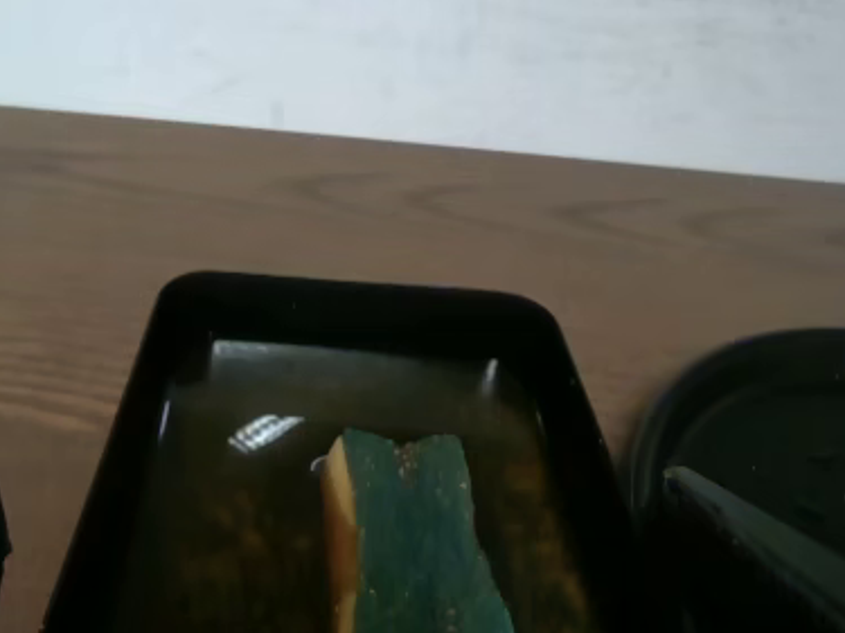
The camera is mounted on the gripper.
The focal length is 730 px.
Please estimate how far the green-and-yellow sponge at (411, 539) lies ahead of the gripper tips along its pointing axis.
0.108 metres
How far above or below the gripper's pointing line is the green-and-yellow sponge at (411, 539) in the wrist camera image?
down by 0.125 metres
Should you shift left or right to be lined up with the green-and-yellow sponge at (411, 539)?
right
